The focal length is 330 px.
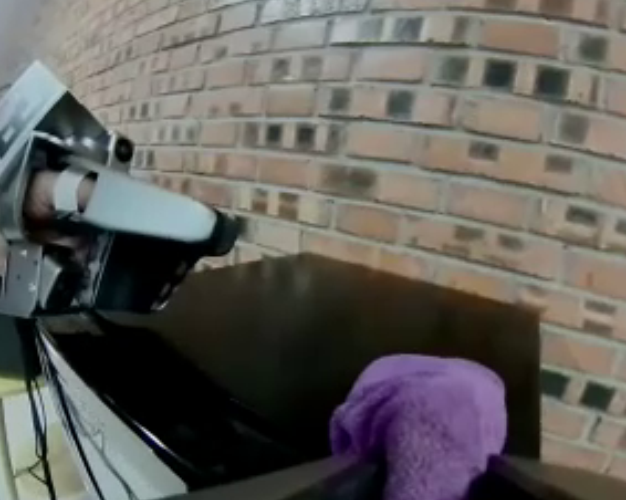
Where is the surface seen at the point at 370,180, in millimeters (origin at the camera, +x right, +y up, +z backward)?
(86, 111, -521)

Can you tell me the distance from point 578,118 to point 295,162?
0.457 meters

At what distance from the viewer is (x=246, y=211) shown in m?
0.696

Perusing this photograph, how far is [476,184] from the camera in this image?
42.1 centimetres

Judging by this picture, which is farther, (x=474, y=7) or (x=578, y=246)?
(x=474, y=7)

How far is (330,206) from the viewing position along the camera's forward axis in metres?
0.572

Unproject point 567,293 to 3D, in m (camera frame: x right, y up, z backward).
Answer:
(0.335, -0.053, -0.353)

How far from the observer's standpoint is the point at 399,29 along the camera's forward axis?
46.5 centimetres

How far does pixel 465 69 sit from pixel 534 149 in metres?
0.152

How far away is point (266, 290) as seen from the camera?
1.331 ft

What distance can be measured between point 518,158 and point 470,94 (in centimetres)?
11.6

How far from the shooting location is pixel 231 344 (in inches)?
11.30

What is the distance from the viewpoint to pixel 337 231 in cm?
57.0

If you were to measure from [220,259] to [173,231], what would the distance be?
1.949 feet

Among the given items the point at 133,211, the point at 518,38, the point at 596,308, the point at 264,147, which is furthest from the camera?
the point at 264,147

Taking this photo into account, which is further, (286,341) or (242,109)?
(242,109)

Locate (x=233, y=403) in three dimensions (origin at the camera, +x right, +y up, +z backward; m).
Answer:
(-0.056, -0.098, -0.214)

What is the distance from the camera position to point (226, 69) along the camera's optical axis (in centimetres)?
70.0

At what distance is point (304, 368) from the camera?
253 mm

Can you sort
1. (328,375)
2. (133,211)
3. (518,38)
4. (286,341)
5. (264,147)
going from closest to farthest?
(133,211) → (328,375) → (286,341) → (518,38) → (264,147)

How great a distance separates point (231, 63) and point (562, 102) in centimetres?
63.1

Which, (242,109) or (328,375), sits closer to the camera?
(328,375)

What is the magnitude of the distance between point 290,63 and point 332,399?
22.92 inches
